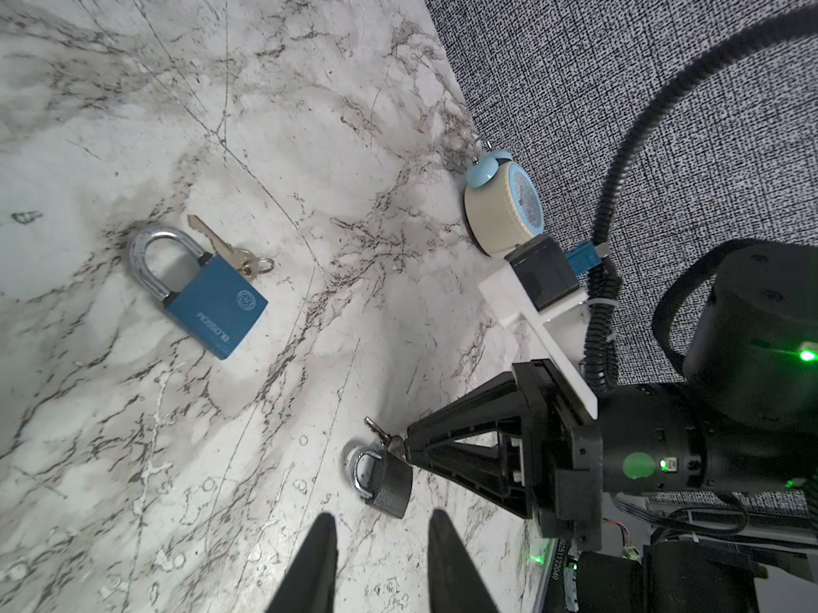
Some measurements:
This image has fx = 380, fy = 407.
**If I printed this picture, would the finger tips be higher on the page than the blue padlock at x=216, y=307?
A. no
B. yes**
A. no

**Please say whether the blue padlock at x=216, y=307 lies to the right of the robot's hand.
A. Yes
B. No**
B. No

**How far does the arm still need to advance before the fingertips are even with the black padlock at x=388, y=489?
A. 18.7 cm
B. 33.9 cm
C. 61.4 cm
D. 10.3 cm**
D. 10.3 cm

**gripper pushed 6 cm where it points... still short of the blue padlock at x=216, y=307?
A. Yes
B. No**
A. Yes

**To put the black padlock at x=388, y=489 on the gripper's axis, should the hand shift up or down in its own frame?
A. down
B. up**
A. down

